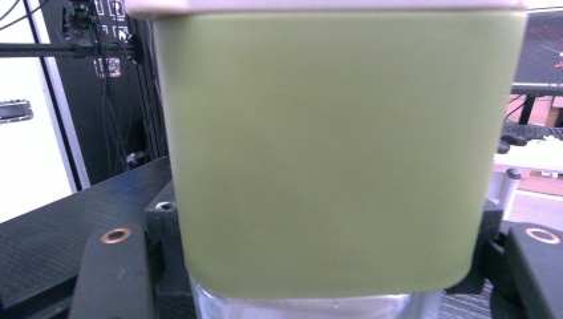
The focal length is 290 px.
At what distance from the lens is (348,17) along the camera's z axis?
0.046 m

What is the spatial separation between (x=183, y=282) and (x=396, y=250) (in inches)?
2.27

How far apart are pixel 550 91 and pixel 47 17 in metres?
2.287

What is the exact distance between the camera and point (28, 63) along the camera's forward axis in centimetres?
144.1

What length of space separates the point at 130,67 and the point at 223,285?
2.004 metres

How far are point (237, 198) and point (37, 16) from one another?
1.943 metres

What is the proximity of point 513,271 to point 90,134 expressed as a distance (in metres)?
2.007

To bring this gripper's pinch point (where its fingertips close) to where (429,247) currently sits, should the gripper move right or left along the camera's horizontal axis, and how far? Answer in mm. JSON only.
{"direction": "right", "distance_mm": 23}

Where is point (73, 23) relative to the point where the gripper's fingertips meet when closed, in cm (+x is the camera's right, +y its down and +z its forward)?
(-69.3, -45.4, 83.1)

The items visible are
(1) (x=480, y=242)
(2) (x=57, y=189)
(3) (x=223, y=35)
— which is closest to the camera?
(3) (x=223, y=35)

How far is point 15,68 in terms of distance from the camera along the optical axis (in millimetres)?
1397

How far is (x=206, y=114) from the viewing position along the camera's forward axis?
1.99 inches

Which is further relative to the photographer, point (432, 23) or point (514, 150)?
point (514, 150)

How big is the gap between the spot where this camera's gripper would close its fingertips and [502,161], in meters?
1.097

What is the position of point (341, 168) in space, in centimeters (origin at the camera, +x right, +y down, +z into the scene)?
(1.1, 0.2, 5.5)

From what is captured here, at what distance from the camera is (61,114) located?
156.0 cm

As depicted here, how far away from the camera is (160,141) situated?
1322 mm

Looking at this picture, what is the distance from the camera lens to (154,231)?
0.077 meters

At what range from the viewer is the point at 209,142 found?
5.2 cm

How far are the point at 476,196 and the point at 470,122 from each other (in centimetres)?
1.6

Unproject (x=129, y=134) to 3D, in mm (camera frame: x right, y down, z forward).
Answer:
(-973, -154, 1844)

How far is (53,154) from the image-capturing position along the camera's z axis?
1575 mm

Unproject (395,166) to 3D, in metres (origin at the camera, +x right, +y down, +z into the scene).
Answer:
(0.022, 0.001, 0.055)

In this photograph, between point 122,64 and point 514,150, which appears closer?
point 514,150

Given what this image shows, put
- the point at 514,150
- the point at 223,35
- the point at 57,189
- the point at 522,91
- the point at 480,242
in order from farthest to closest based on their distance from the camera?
1. the point at 57,189
2. the point at 522,91
3. the point at 514,150
4. the point at 480,242
5. the point at 223,35

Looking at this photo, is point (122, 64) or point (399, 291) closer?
point (399, 291)

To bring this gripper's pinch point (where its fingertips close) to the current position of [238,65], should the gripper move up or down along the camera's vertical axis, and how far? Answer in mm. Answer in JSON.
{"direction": "up", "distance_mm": 22}
